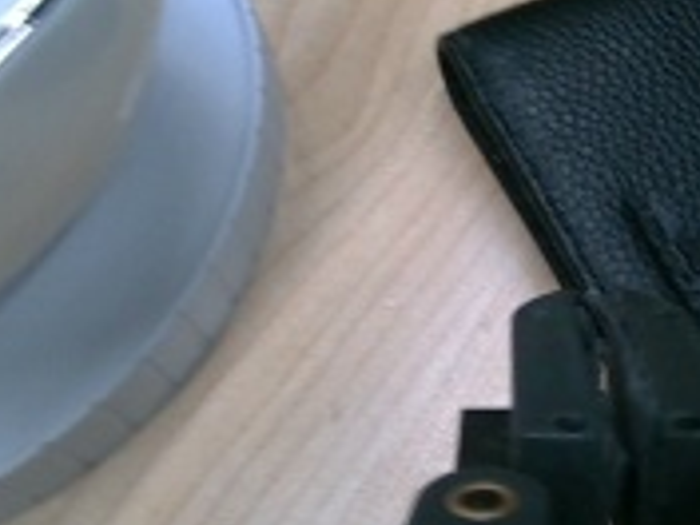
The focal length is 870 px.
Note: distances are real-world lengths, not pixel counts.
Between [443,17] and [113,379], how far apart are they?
106 mm

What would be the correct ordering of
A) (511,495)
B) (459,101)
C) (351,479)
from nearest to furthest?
1. (511,495)
2. (351,479)
3. (459,101)

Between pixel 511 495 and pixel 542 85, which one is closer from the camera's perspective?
pixel 511 495

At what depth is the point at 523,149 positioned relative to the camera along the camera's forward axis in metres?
0.17

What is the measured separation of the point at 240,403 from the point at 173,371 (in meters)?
0.01

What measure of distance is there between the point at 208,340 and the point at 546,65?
0.09 metres

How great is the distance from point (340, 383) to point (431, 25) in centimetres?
8.6

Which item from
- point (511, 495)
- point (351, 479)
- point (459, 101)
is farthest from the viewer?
point (459, 101)

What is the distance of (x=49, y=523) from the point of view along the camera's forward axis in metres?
0.16

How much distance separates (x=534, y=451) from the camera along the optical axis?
77 millimetres

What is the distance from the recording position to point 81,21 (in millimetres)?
122

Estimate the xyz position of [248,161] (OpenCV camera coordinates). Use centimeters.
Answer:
(-1.8, -1.9, 17.3)

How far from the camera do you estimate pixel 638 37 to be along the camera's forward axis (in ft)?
0.57

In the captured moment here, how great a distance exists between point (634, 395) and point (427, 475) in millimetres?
76

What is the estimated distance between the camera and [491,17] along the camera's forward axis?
0.18 metres

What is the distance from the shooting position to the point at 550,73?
6.85 inches

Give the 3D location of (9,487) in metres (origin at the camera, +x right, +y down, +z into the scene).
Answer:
(-0.057, 0.039, 0.158)

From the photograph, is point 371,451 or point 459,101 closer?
point 371,451

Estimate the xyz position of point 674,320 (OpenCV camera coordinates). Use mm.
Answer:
(38, 7, 97)

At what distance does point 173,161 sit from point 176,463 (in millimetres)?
58

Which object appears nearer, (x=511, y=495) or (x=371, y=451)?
(x=511, y=495)

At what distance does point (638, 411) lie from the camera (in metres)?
0.08

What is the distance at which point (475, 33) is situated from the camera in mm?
181
